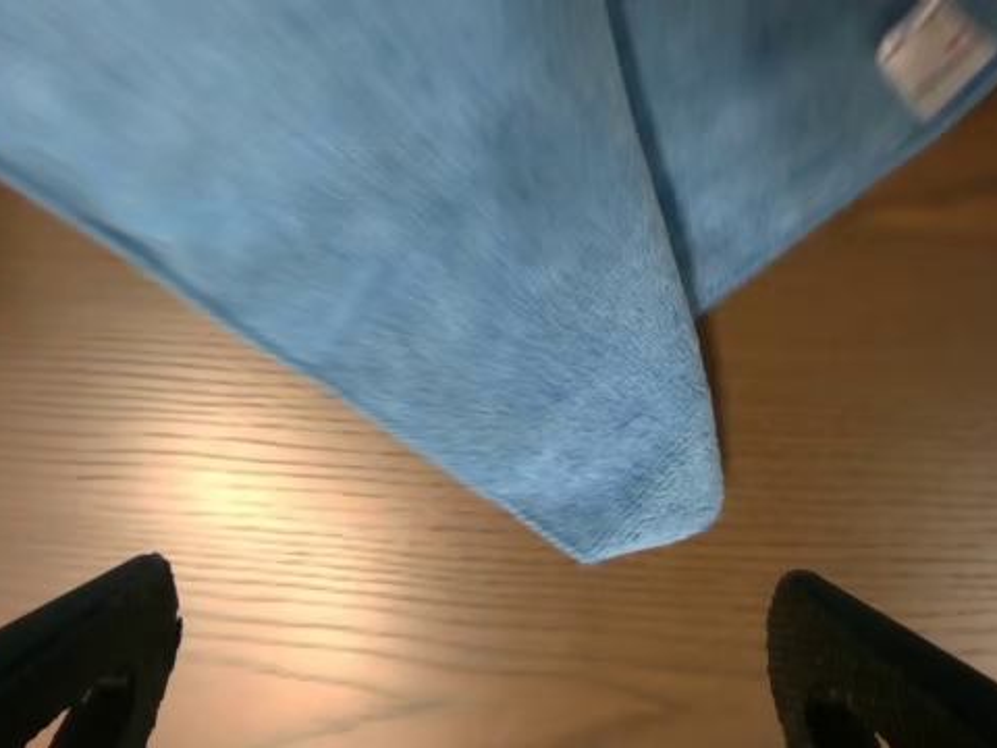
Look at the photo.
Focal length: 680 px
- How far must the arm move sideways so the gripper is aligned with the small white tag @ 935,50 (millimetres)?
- Just about 129 mm right.
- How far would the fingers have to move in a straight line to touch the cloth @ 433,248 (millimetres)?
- Distance is 125 mm.
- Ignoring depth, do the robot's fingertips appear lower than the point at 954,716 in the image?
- No.
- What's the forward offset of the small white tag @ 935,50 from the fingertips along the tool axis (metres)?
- Approx. 0.136 m.
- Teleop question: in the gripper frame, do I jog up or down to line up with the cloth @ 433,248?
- Move up.
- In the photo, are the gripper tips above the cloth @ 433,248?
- No.
